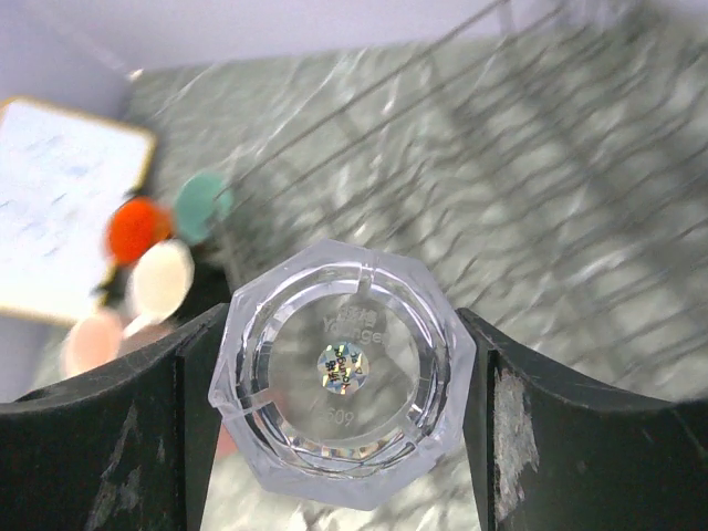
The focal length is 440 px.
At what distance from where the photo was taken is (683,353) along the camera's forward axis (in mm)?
352

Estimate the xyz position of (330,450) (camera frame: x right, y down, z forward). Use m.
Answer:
(-0.008, 0.048, 0.111)

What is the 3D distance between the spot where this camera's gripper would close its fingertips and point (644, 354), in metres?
0.327

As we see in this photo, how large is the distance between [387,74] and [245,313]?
494 mm

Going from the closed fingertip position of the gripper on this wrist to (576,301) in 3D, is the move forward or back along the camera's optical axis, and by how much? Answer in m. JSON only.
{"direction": "forward", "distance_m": 0.243}

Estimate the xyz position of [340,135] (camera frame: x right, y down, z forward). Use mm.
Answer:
(-28, -160, 547)

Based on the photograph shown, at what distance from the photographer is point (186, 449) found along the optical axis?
0.097 metres

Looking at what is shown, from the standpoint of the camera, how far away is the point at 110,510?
72mm

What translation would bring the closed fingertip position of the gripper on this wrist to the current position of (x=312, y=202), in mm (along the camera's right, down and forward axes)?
(-59, -90, 389)

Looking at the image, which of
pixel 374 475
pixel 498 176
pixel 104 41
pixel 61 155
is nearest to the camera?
pixel 374 475

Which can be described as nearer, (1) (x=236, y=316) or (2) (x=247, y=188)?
(1) (x=236, y=316)

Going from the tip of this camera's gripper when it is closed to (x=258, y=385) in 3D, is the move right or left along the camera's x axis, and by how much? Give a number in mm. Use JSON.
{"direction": "left", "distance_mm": 24}

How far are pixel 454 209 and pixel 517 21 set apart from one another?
0.729ft

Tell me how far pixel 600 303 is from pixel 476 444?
0.323m

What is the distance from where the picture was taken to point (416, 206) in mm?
480

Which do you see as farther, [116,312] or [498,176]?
[116,312]

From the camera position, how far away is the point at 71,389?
73mm

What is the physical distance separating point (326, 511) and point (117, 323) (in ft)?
1.037

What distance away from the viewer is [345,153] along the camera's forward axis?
53.7cm

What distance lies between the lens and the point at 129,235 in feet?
1.851

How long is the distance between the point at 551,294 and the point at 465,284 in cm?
8.1

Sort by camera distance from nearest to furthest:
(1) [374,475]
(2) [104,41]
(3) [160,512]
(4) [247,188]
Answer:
1. (3) [160,512]
2. (1) [374,475]
3. (4) [247,188]
4. (2) [104,41]

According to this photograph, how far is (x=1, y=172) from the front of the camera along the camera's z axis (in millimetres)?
609

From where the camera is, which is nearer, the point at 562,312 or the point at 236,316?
the point at 236,316

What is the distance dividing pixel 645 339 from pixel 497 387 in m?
0.337

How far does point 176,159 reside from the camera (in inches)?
26.03

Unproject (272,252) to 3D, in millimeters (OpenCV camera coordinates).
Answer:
(-112, -12, 544)
